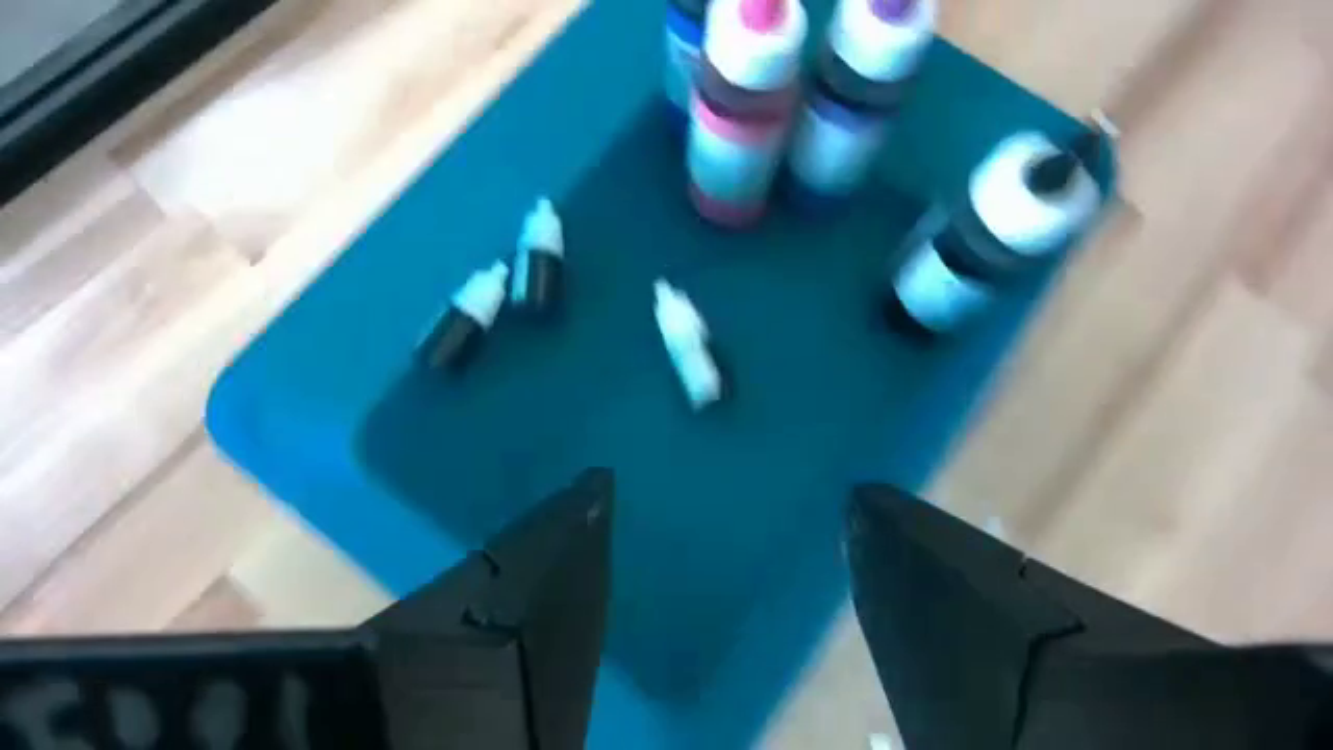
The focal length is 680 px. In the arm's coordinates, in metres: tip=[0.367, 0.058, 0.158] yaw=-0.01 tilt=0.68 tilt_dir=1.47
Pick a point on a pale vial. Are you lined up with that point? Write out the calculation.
Pale vial: pixel (688, 346)
Going straight down, the gripper lands at: (669, 564)
Offset right in the image: about 0.006 m
Offset up in the image: about 0.083 m
Image right, in the arm's axes = (cos(yaw), sin(yaw)) = (cos(-0.01), sin(-0.01)) = (1.000, -0.010)
Image up, in the arm's axes = (-sin(yaw), cos(yaw)) = (0.010, 1.000)
Move = offset right * image right + offset up * image up = 0.006 * (1.000, -0.010) + 0.083 * (0.010, 1.000) = (0.007, 0.083) m
Target = tip + move = (0.367, 0.058) + (0.007, 0.083) = (0.374, 0.141) m
Length of the move = sqrt(0.007^2 + 0.083^2) = 0.083 m
Lined up (within 0.02 m)? 0.083 >= 0.02, so no
